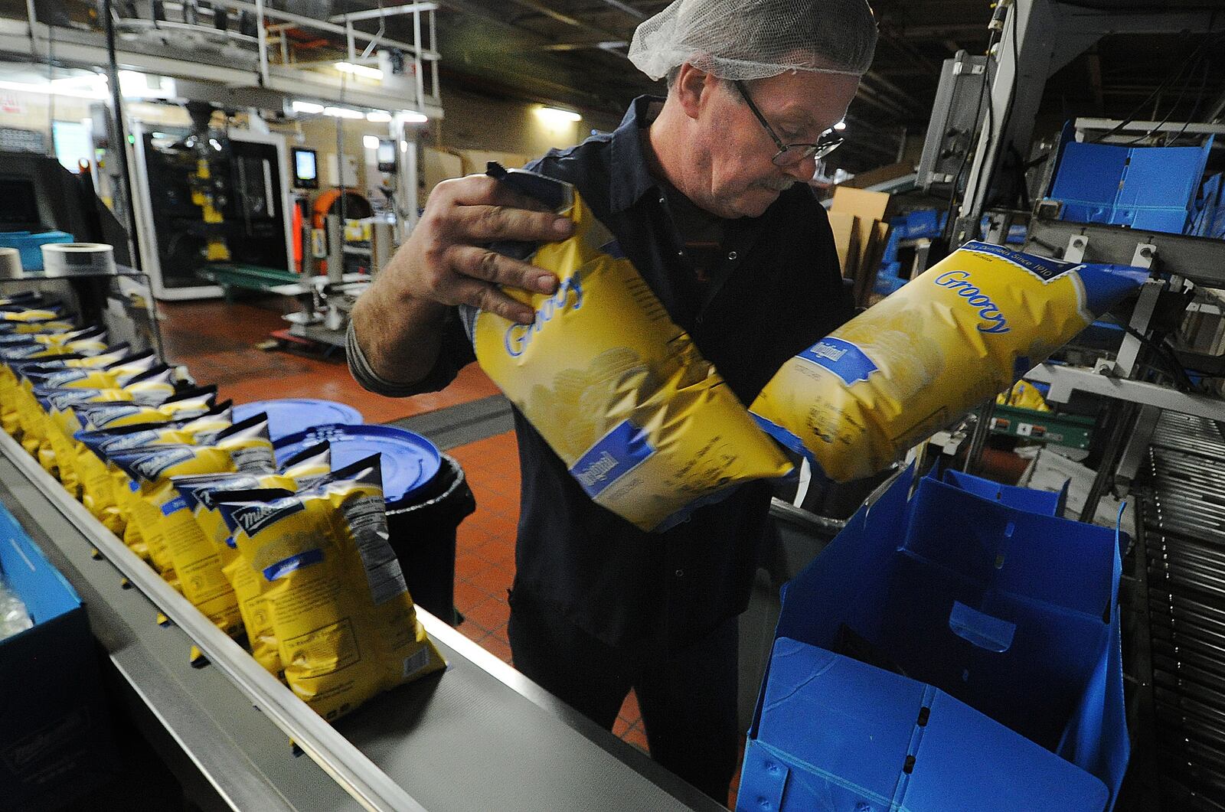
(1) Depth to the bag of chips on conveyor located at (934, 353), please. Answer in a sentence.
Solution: The z-distance from the camera to the bag of chips on conveyor located at (934, 353) is 87.8 centimetres.
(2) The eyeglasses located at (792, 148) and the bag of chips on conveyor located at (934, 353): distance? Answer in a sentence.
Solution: The actual distance between the eyeglasses located at (792, 148) and the bag of chips on conveyor located at (934, 353) is close to 33.0 centimetres.
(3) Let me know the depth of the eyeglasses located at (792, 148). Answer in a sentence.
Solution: The camera sees the eyeglasses located at (792, 148) at a depth of 101.8 centimetres.
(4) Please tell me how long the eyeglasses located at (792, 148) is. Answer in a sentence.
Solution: In real life, the eyeglasses located at (792, 148) is about 15.1 centimetres long.
